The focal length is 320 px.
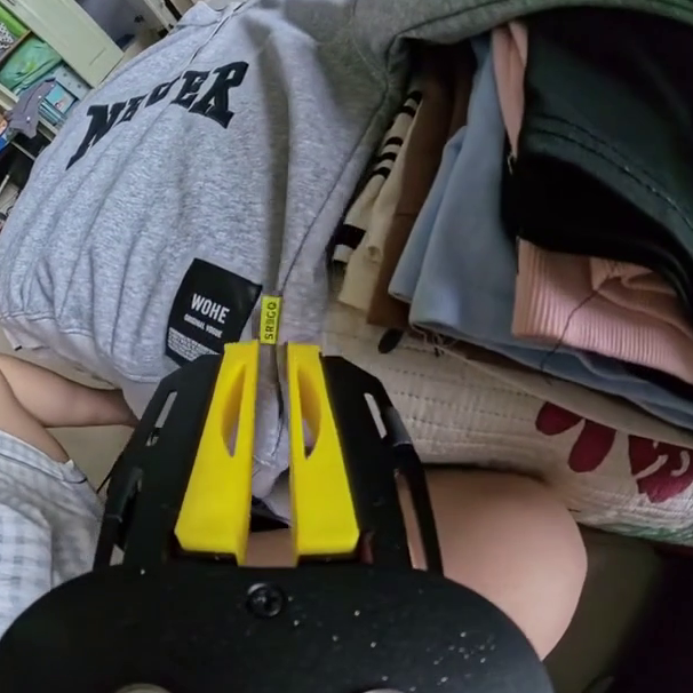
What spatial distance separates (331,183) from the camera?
0.689 ft

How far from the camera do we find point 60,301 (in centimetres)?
26.3

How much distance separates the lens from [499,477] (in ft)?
0.763

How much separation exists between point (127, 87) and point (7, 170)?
2.472 meters

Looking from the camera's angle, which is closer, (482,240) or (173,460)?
(173,460)

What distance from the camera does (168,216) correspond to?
0.841 feet

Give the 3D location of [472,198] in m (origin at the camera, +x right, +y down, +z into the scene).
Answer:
(0.071, -0.078, 0.160)

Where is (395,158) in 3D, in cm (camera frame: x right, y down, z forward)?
(4.4, -14.6, 23.1)

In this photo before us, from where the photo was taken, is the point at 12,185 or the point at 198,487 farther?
the point at 12,185

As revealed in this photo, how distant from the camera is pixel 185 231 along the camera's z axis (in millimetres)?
242

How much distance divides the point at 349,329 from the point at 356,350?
15 millimetres

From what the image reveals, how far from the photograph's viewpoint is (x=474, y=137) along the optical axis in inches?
6.42

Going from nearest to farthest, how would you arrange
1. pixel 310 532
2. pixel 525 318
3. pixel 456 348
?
pixel 310 532
pixel 525 318
pixel 456 348

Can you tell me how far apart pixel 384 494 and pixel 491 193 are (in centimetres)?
15.8

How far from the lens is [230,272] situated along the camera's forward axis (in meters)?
0.224

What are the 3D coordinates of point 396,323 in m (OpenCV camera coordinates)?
(0.031, -0.014, 0.198)

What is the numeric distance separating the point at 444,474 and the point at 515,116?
0.236 metres

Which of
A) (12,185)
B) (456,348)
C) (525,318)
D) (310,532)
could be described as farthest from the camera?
(12,185)

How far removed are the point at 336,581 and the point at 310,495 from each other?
0.022m

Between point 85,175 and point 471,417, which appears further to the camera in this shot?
point 85,175

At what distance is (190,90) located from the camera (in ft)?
1.015

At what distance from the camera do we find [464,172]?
16.5 cm

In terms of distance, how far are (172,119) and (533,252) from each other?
41.1 cm
